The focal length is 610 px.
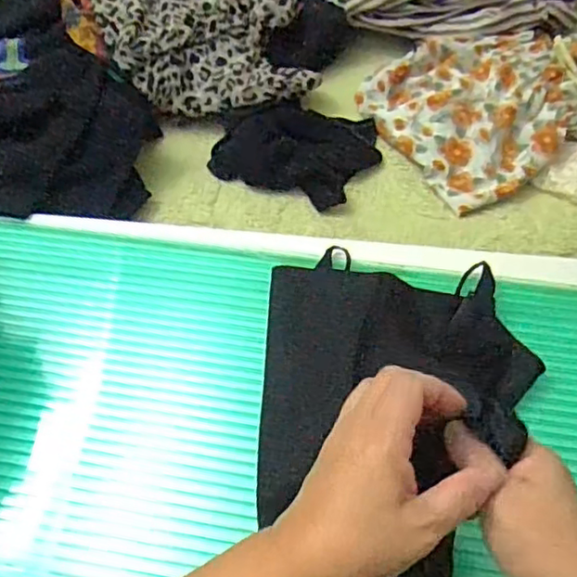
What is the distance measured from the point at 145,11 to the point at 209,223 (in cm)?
29.4

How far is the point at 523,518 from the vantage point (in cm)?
31.2

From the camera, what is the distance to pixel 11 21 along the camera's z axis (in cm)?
79.7

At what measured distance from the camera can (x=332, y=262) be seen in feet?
1.954

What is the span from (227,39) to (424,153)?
0.280 meters

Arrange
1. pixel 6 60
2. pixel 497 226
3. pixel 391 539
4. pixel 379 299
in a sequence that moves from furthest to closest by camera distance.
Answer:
pixel 6 60, pixel 497 226, pixel 379 299, pixel 391 539

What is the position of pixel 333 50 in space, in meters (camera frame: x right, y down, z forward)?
(0.059, -0.314, 0.804)

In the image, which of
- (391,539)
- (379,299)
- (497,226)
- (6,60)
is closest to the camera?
(391,539)

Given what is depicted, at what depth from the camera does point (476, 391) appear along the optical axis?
49.5 centimetres

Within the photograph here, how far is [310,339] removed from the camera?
54.1 centimetres

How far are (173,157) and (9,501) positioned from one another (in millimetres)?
456

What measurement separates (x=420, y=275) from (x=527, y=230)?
0.161 metres

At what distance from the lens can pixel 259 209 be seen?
2.321ft

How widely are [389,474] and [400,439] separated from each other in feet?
0.061

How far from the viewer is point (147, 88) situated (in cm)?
72.9

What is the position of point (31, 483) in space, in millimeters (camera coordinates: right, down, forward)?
(-310, 235, 736)

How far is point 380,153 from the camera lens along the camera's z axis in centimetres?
73.3

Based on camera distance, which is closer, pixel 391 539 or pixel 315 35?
pixel 391 539

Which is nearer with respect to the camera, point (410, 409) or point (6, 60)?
point (410, 409)

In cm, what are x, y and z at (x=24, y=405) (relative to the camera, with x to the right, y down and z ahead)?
(-31.1, 13.8, 72.0)

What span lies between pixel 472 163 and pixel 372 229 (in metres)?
0.138

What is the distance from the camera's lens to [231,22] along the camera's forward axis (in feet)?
2.485

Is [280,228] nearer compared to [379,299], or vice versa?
[379,299]
